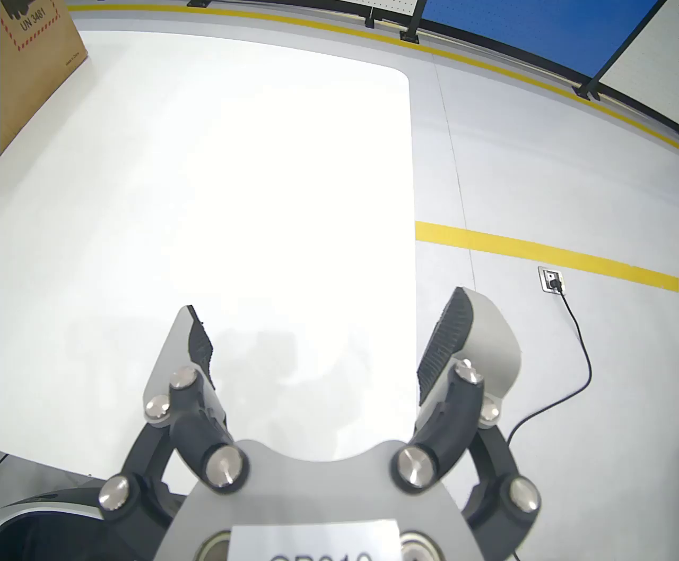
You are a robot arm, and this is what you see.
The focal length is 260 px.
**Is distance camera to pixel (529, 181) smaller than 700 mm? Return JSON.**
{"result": false}

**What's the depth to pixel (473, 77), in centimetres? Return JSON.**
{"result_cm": 165.7}

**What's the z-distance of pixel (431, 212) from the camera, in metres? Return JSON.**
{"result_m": 1.144}

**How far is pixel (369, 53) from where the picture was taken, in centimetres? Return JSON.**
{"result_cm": 157.9}

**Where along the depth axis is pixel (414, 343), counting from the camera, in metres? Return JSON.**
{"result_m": 0.245}

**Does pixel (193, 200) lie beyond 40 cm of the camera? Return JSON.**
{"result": false}

